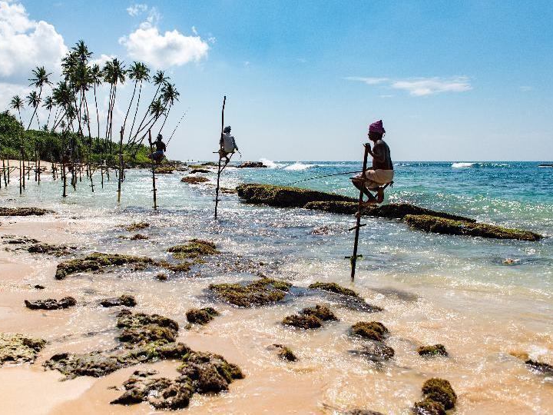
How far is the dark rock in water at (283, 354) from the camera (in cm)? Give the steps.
Opposite edges: (272, 344), (295, 361)
Actual size ≈ 40.0 cm
Size in pixels = √((295 − 272)² + (361 − 344)²) = 29 px
Focal length ≈ 410 px
Depth = focal length × actual size ÷ size in pixels = 410 × 40.0 ÷ 29 = 565.5 cm
